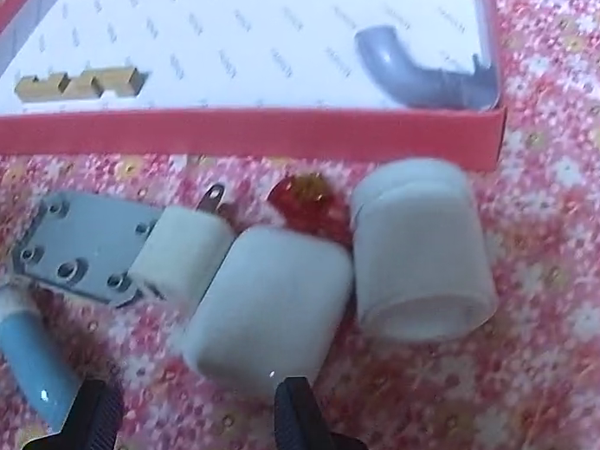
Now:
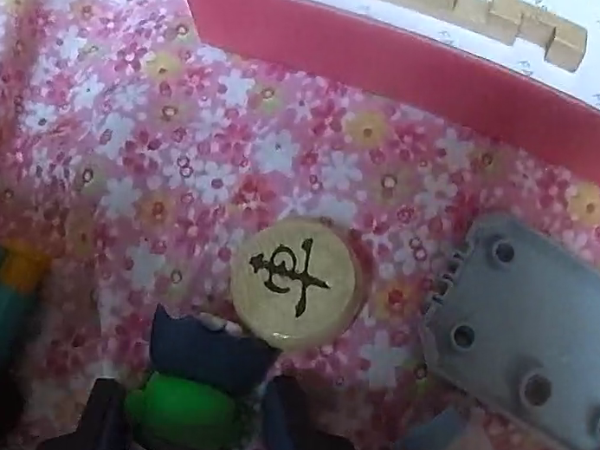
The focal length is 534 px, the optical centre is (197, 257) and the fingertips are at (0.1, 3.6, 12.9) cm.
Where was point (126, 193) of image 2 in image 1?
out of view
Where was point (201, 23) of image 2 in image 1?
out of view
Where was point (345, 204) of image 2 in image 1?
out of view
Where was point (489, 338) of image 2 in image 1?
[49, 254]
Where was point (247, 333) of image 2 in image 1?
out of view
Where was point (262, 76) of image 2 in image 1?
out of view
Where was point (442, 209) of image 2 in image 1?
[39, 201]
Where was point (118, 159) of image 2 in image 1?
out of view
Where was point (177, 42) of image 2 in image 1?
out of view
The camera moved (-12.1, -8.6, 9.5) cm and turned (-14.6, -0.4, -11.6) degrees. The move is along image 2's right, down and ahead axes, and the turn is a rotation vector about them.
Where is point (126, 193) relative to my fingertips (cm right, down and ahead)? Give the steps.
In image 1: out of view, so can't triangulate
Depth by eye ~ 14.7 cm
Right of the camera = (x - centre x) * depth / focal length = (126 - 197) * 14.7 / 534 = -2.0 cm
Down from the camera = (y - centre y) * depth / focal length = (193 - 257) * 14.7 / 534 = -1.8 cm
From the fingertips = (right, down, depth) - fingertips = (-2.0, -1.8, 14.7) - (0.1, 3.6, 12.9) = (-2.1, -5.4, 1.8) cm
Between the fingers? no
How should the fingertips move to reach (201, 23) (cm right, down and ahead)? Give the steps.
In image 1: out of view, so can't triangulate
Depth by eye ~ 15.0 cm
Right of the camera ~ 0.1 cm
Down from the camera ~ -7.0 cm
From the fingertips = (right, down, depth) - fingertips = (0.1, -7.0, 15.0) - (0.1, 3.6, 12.9) = (0.0, -10.6, 2.1) cm
Between the fingers? no
